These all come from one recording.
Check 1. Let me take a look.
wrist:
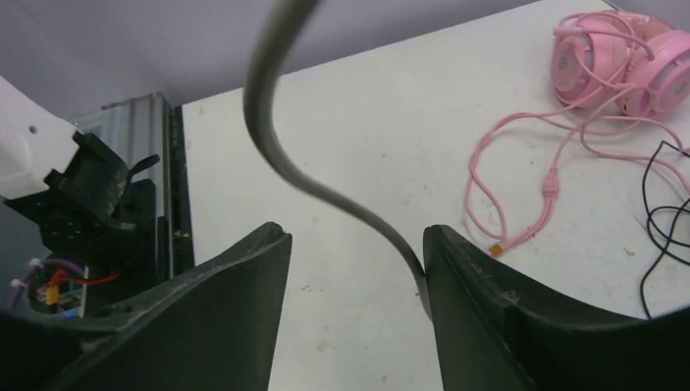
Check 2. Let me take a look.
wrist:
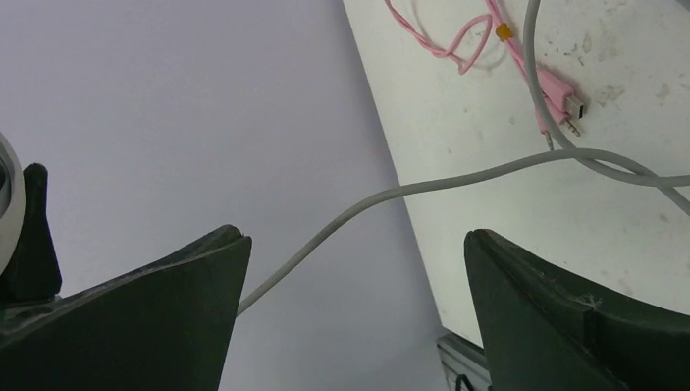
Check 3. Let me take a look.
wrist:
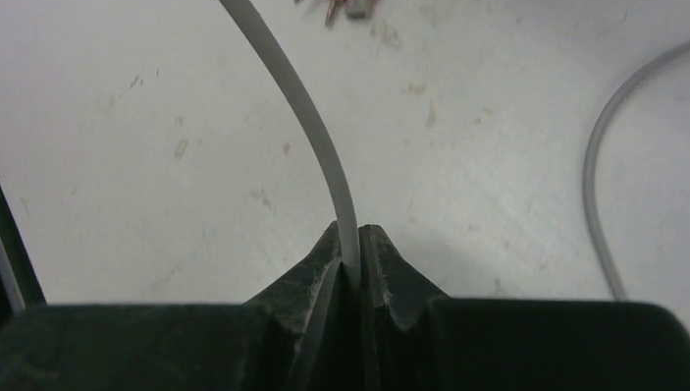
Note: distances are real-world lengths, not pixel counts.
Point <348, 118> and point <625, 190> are 11.9 centimeters apart.
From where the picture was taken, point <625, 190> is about 15.4 centimeters away.
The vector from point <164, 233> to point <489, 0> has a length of 19.5 centimeters.
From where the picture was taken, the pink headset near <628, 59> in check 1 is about 45.0 centimeters away.
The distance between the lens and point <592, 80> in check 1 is 46.7 centimeters.
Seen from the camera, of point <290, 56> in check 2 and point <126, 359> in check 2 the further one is point <290, 56> in check 2.
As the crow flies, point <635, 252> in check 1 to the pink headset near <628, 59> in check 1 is 21.4 centimeters.
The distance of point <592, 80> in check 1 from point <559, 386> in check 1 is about 50.8 centimeters.
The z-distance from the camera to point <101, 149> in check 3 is 25.1 centimeters.
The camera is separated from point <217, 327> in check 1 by 8.2 centimeters.
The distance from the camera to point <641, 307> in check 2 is 7.5 centimeters.
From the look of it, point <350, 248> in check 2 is 70.9 centimeters from the camera.
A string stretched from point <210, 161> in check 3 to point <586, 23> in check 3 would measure 18.8 centimeters.
